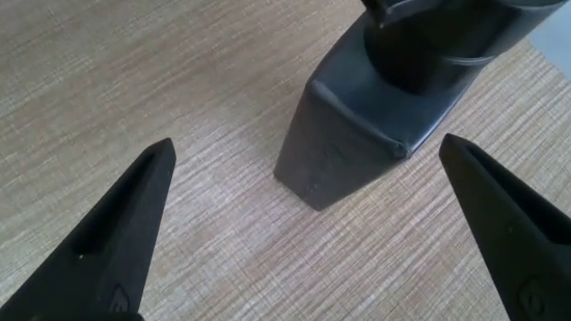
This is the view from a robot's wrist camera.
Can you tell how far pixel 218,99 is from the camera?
18.4 cm
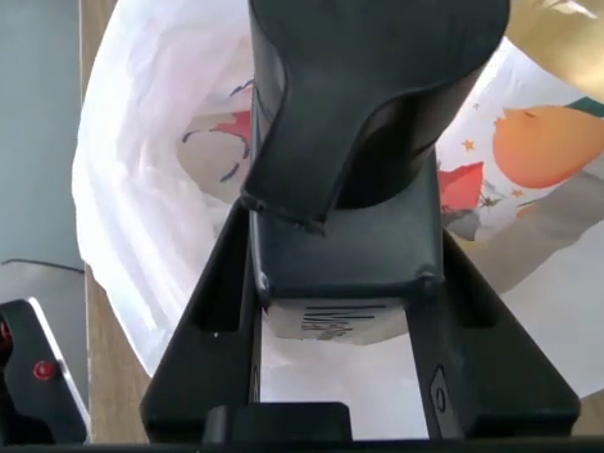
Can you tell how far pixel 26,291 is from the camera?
68.2 cm
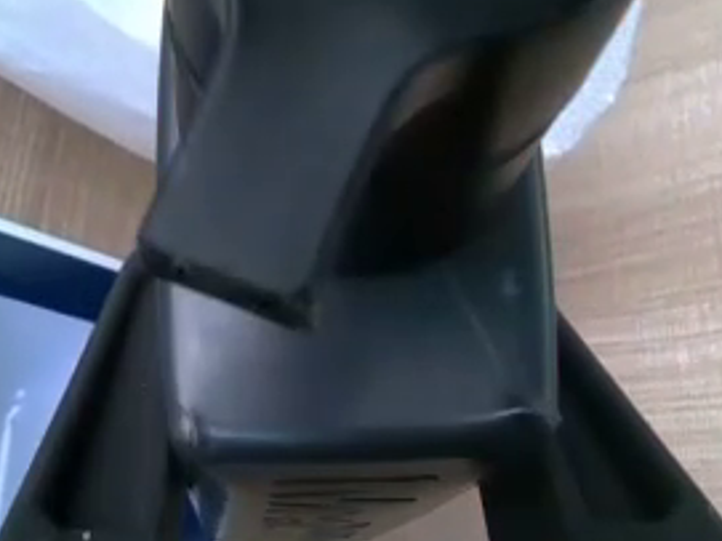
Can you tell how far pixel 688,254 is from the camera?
45.1 cm
